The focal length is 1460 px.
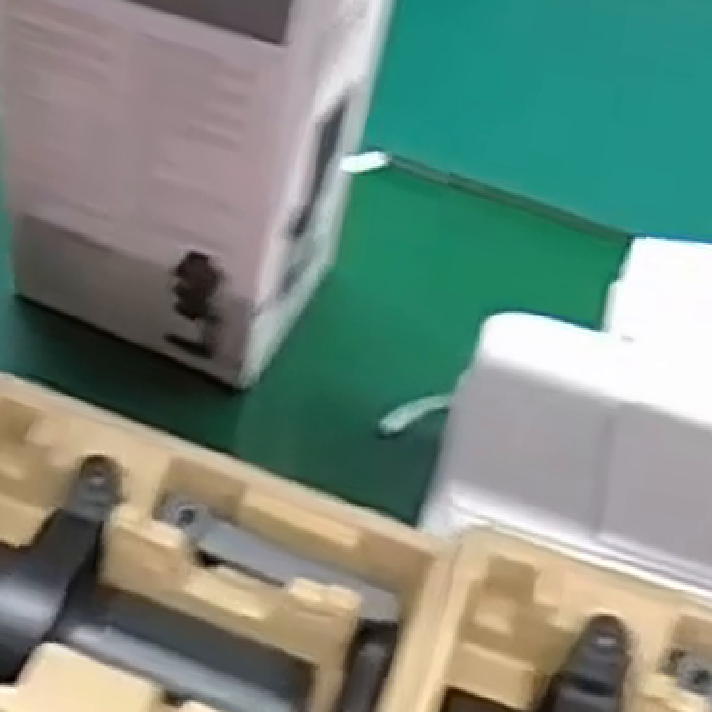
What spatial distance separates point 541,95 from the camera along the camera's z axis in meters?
1.059

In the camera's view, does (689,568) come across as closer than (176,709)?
No

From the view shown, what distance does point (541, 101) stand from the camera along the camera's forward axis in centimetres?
106.0

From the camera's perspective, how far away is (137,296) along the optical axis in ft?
2.560

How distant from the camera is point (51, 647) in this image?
58.1cm

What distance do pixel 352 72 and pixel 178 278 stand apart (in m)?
0.139

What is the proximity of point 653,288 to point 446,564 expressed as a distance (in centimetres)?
25.6

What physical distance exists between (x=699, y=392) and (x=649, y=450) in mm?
64

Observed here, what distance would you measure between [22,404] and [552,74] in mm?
539

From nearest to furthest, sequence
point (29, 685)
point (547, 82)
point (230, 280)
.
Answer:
point (29, 685) → point (230, 280) → point (547, 82)

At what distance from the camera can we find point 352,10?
685mm

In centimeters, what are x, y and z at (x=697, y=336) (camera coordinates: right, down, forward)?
(18.0, -1.1, 77.7)

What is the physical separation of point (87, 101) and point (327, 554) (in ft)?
0.799

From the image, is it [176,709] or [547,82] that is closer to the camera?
[176,709]

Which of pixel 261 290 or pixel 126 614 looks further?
pixel 261 290

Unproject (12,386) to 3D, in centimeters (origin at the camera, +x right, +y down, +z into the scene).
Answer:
(-15.8, 1.4, 66.4)

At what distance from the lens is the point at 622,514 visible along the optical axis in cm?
64.8

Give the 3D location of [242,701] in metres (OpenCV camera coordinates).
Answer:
(-0.047, 0.142, 0.610)

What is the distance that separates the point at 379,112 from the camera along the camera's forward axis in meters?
1.035

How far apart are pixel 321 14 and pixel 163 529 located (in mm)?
237

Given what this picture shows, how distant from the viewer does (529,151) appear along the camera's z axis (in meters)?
1.068

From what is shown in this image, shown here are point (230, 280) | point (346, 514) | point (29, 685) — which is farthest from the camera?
point (230, 280)

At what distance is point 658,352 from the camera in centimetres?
75.9
